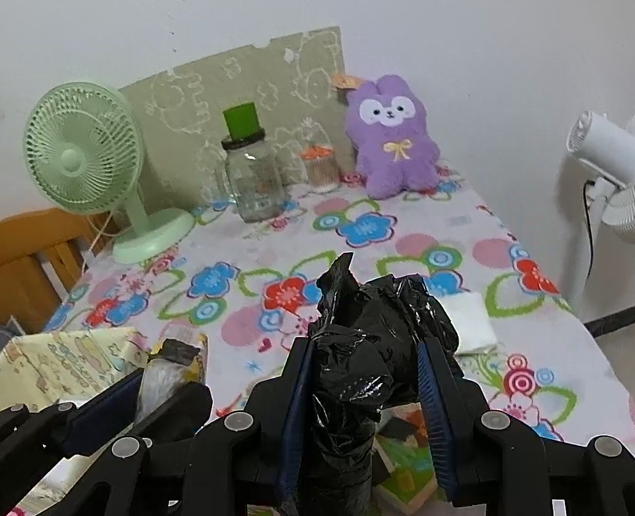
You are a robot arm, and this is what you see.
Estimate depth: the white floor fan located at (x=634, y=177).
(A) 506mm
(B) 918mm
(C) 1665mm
(A) 506mm
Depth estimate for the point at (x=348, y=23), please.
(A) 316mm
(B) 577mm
(B) 577mm
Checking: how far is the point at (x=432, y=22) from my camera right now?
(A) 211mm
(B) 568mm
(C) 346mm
(B) 568mm
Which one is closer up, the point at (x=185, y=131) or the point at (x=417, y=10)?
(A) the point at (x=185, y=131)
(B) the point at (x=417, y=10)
(B) the point at (x=417, y=10)
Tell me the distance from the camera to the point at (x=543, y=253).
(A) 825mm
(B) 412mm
(A) 825mm
